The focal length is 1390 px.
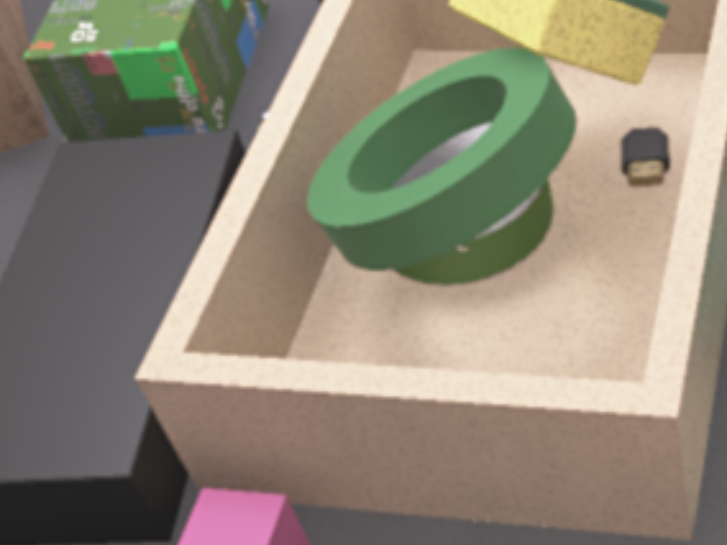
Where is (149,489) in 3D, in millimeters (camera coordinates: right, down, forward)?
(-81, 83, 548)

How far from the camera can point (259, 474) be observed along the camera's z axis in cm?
55.2

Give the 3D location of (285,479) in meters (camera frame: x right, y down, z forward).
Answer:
(-0.030, 0.081, 0.550)

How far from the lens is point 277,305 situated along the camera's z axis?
1.982 ft

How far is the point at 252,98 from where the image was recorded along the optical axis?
0.757 meters

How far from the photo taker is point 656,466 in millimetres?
476

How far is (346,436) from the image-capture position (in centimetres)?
51.5

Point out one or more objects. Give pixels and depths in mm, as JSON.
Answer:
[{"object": "sponge", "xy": [559, 8], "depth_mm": 552}, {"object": "plug", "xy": [646, 157], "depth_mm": 633}]

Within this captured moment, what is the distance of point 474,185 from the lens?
524 mm

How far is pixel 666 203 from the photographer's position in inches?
24.62

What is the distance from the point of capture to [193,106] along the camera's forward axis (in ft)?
2.331
